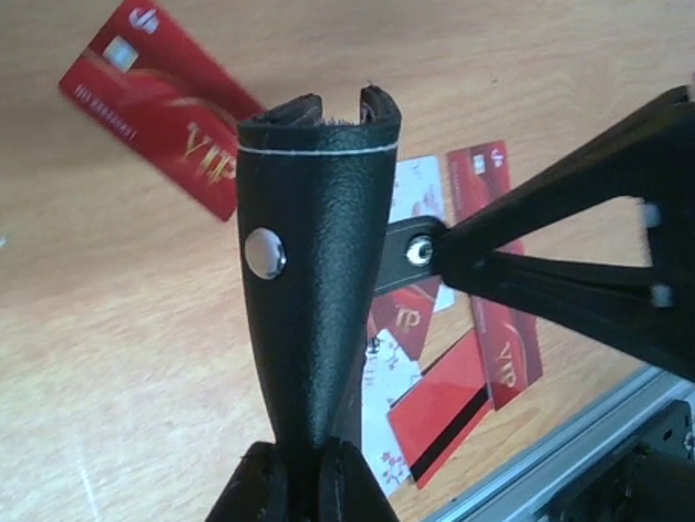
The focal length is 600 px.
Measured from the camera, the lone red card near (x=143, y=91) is 23cm away.
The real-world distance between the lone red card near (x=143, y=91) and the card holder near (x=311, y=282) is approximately 19cm.
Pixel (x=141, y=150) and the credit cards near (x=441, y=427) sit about 22cm from each other.
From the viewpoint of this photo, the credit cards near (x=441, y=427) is 35cm away.
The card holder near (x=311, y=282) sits 7cm from the camera.
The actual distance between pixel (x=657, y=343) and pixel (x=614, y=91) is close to 35cm.
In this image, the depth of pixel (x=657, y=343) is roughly 16cm.
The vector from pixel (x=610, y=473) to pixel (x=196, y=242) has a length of 36cm.
